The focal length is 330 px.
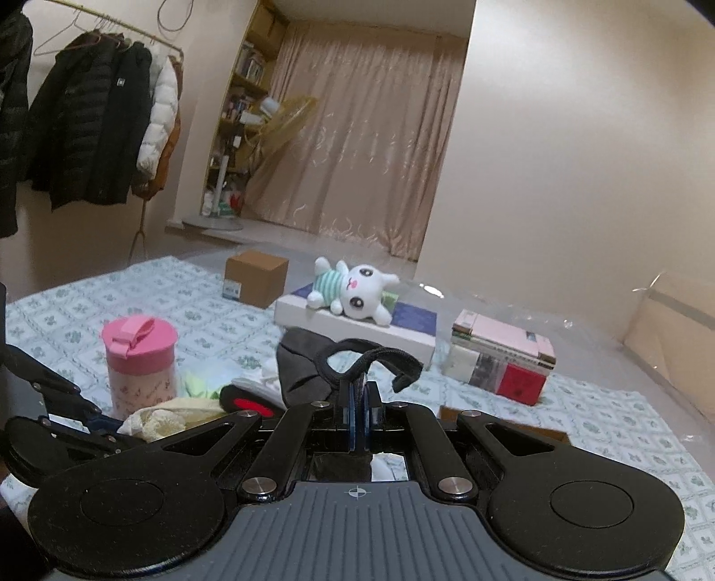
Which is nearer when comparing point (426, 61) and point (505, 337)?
point (505, 337)

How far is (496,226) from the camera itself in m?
1.408

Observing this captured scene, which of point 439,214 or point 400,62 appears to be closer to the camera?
point 439,214

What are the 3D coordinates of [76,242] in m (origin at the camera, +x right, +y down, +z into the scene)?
(-1.370, -0.326, 1.182)

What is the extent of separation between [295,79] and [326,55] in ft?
1.007

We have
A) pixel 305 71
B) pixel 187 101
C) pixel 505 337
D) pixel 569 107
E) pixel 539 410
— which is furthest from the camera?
pixel 305 71

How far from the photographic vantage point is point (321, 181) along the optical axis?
2.260 meters

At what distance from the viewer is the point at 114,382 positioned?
0.925 ft

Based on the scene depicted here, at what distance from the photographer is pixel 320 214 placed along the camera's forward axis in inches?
91.11

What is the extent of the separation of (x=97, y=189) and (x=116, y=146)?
0.575 ft

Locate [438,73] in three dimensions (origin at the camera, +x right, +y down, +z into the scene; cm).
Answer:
(57.0, -165.1, 186.8)

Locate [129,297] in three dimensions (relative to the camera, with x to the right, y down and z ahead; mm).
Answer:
(-530, -26, 650)

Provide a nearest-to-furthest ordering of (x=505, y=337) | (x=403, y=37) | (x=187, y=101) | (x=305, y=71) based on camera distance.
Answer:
(x=505, y=337) → (x=187, y=101) → (x=403, y=37) → (x=305, y=71)

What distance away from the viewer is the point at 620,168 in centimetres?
116.8

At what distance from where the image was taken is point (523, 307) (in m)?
1.462

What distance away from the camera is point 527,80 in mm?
1176

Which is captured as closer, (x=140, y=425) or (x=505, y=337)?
(x=140, y=425)

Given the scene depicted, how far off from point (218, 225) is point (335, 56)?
1.559 metres

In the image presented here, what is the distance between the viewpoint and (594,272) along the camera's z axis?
4.398ft

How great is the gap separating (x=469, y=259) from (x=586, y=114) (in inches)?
39.77

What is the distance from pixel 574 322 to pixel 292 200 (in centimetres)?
201.5

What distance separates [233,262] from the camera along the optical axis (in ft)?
2.577

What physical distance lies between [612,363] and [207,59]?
8.494ft
